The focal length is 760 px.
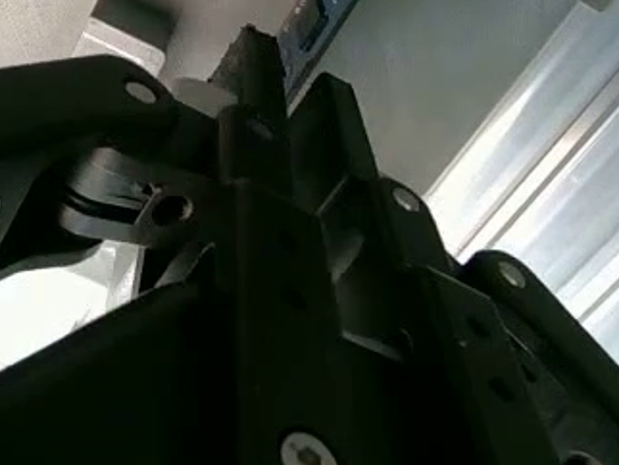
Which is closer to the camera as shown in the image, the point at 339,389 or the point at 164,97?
the point at 339,389

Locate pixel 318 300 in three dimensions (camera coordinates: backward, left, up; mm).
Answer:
(-89, -1, -8)

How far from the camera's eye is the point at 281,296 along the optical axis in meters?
0.085

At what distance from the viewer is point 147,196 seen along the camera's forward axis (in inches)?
4.36

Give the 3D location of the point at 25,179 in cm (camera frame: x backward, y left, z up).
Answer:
(-9.7, 3.7, 0.7)

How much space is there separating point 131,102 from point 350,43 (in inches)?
2.73

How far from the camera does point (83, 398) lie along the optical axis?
70mm

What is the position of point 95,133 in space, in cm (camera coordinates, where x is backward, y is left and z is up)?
(-10.3, 3.0, 1.4)

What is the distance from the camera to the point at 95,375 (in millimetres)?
73

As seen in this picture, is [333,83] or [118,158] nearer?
[118,158]

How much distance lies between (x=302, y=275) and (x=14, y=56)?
0.104m

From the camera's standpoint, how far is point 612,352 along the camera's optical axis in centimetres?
23.7

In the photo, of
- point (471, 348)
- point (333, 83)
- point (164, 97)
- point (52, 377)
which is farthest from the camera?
point (333, 83)

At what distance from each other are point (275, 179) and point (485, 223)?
10.6 cm

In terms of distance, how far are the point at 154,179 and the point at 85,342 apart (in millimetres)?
38

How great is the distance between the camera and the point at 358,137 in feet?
0.467

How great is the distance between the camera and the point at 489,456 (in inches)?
3.19

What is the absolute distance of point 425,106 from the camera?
0.582 ft

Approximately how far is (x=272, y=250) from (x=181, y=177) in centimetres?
2.6

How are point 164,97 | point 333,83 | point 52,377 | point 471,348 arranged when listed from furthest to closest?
point 333,83
point 164,97
point 471,348
point 52,377

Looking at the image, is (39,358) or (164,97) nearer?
(39,358)

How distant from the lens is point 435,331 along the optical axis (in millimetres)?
97
